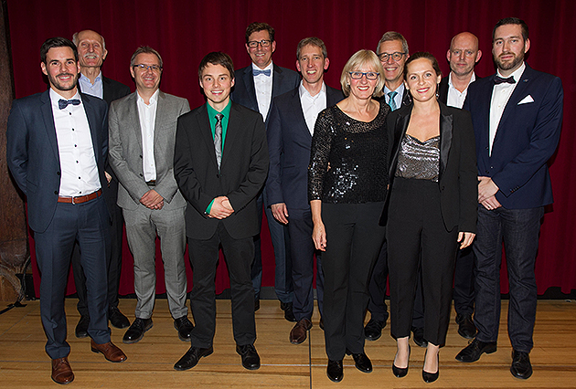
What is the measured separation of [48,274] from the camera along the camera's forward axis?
2791mm

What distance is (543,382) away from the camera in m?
2.78

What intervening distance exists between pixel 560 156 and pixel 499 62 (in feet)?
5.24

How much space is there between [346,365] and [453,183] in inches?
56.9

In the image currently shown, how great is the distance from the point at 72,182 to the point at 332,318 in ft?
6.35

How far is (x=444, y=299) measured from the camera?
2.63m

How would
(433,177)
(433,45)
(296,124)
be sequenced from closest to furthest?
(433,177), (296,124), (433,45)

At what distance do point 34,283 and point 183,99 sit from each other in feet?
8.19

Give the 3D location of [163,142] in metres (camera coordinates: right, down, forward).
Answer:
(-0.94, -0.39, 3.19)

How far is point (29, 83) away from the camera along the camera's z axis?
396cm

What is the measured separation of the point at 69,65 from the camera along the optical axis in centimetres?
273

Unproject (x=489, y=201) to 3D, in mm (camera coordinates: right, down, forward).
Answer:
(1382, 47, 2895)

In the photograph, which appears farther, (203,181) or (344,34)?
(344,34)

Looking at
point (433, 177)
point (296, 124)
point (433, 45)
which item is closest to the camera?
point (433, 177)

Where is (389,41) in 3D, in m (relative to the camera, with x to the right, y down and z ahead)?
(0.78, -1.18, 3.24)

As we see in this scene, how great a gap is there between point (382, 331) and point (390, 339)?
130mm

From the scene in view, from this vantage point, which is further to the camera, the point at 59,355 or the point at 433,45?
the point at 433,45

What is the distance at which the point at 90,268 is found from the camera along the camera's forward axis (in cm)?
294

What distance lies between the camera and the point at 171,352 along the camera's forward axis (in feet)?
10.3

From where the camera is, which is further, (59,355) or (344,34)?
(344,34)

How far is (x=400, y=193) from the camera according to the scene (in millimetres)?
2584

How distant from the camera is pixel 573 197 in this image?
396cm

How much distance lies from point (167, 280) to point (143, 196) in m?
0.72
